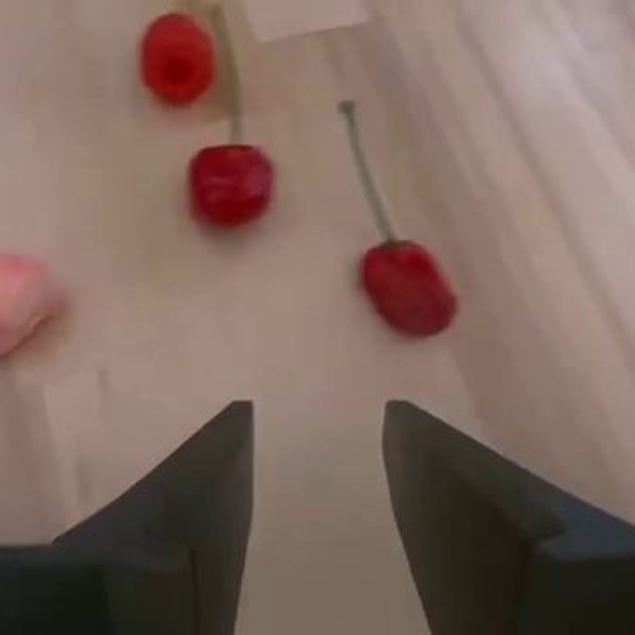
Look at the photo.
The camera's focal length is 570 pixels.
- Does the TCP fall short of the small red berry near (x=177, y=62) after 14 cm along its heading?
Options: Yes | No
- No
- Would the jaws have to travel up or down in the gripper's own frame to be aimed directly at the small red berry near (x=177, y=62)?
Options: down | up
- up
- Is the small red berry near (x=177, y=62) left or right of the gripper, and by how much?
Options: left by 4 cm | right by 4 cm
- left by 4 cm
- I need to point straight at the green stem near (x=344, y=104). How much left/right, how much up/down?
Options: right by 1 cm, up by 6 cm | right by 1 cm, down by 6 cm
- right by 1 cm, up by 6 cm
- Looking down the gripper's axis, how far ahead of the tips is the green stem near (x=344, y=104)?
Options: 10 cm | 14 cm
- 10 cm
